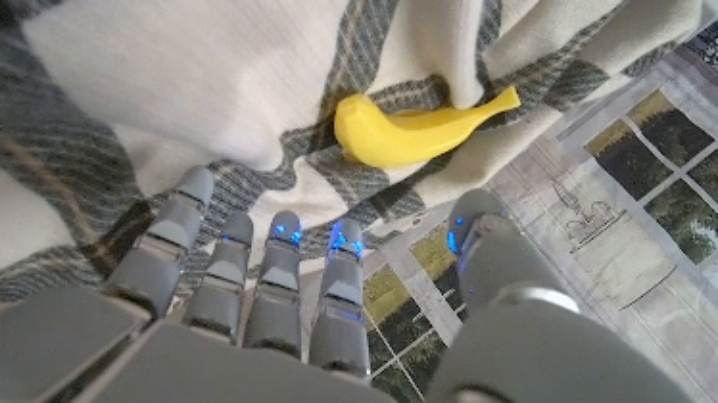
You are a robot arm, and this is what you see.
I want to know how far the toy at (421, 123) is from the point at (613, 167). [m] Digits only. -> 0.573
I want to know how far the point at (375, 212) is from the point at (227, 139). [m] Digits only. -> 0.197
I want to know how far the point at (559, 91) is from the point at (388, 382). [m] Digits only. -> 0.475
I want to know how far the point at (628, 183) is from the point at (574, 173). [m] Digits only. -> 0.083
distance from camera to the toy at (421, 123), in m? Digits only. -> 0.343
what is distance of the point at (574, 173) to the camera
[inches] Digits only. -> 30.5
